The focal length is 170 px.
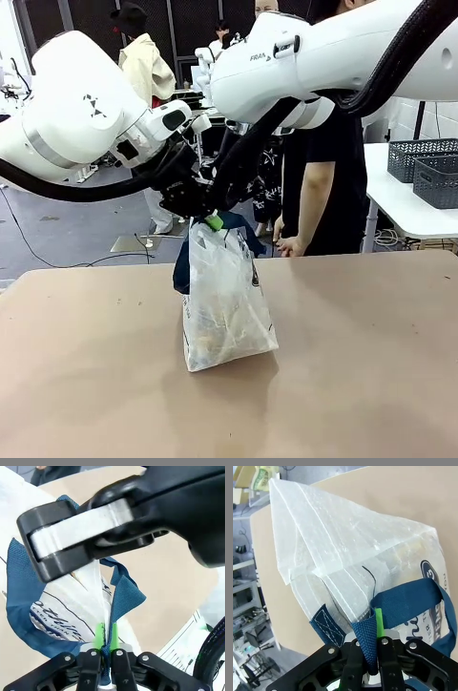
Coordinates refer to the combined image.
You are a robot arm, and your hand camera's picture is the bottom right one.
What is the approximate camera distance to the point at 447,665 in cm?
7.2

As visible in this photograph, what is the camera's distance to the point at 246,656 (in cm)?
165.8

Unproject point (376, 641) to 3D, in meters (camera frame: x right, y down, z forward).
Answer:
(0.020, 0.042, 0.105)

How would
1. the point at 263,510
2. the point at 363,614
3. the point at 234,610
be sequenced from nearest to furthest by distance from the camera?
the point at 363,614 < the point at 263,510 < the point at 234,610

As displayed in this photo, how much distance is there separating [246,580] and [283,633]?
158.8 cm

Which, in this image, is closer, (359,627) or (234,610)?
(359,627)

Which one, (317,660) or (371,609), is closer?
(317,660)

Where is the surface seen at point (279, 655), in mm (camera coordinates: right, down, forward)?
(-859, 979, 1924)

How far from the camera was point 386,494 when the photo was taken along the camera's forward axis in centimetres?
34.2

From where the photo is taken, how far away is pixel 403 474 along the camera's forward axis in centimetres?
30.9

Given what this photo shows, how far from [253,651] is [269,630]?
0.350 metres

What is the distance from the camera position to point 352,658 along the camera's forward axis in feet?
0.303

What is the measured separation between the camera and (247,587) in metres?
1.773

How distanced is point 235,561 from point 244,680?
1535 millimetres

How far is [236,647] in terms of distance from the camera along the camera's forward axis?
166.9 cm

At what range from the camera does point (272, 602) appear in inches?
24.69

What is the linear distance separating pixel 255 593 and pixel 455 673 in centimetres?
205.6
